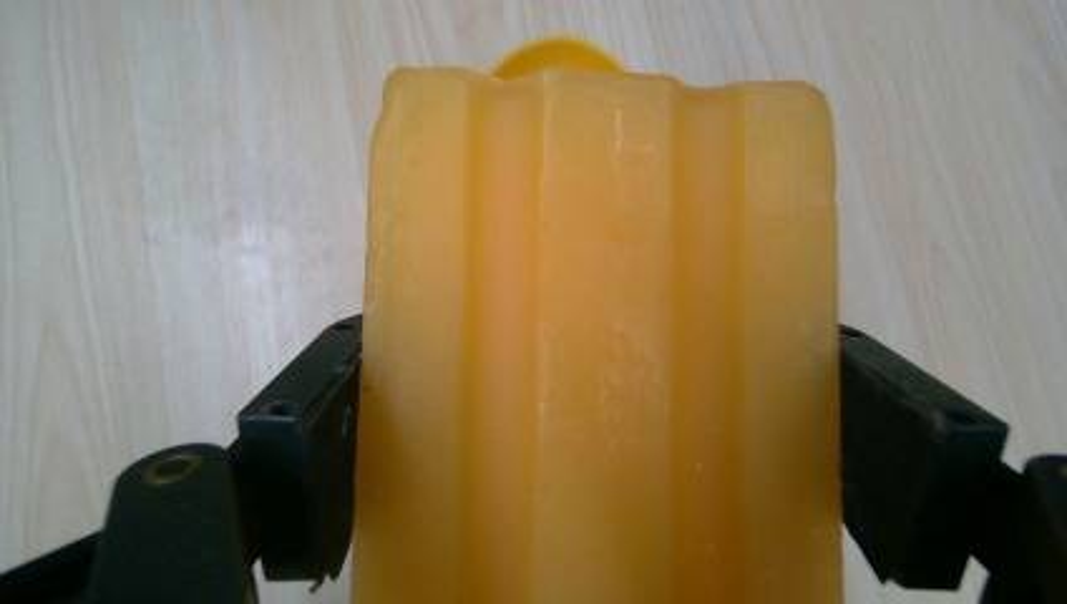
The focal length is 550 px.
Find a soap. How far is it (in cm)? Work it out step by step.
Position in the image: (597, 464)
Edges: (366, 335), (836, 335)
Size in pixels = 836 − 366 = 470 px
Physical size ≈ 6.5 cm
Depth = focal length × physical size ÷ size in pixels = 550 × 6.5 ÷ 470 = 7.6 cm
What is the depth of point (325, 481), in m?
0.067
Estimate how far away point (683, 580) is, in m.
0.072
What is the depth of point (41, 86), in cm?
21.2
